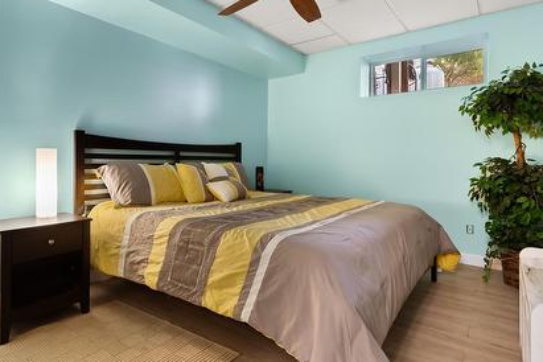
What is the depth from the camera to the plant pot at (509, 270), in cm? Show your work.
Edges: (511, 251), (511, 286)
Actual size across the line of sight ≈ 31.3 cm
Size in pixels = 286 − 251 = 35 px
Focal length ≈ 320 px
Depth = focal length × actual size ÷ size in pixels = 320 × 31.3 ÷ 35 = 286.2 cm
